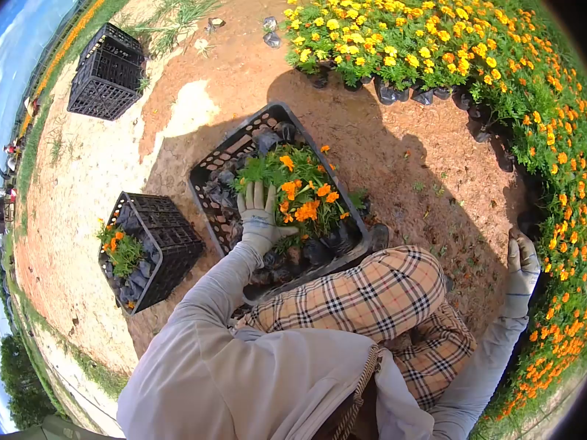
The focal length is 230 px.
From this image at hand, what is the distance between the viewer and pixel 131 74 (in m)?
1.00

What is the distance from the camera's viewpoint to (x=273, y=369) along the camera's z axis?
178mm

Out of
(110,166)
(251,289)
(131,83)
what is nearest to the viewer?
(251,289)

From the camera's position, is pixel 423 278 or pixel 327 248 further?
pixel 327 248

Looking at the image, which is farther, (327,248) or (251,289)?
(251,289)

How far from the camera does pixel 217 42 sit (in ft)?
3.07

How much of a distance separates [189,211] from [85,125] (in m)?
1.83

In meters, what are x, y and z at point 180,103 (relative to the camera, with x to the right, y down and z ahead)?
(-0.590, -0.638, 0.988)

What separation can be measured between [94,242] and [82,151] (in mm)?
934

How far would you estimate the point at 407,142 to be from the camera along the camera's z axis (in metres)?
0.70

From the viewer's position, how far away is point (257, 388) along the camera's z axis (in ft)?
0.49

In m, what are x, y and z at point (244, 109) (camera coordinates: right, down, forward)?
(-0.203, -0.482, 0.881)

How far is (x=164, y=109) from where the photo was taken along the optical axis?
1.02 meters

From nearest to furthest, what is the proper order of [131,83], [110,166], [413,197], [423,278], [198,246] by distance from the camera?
[423,278], [413,197], [198,246], [131,83], [110,166]

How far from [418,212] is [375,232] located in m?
0.17

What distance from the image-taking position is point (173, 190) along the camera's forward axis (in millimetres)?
995

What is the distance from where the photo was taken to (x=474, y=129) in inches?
24.19

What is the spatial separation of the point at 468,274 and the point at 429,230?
260mm

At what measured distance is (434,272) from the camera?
0.920 ft

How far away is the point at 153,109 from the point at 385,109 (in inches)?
49.31

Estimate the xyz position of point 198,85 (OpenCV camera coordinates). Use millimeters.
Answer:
(-478, -712, 954)

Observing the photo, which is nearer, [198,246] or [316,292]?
[316,292]

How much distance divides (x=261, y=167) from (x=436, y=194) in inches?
23.40
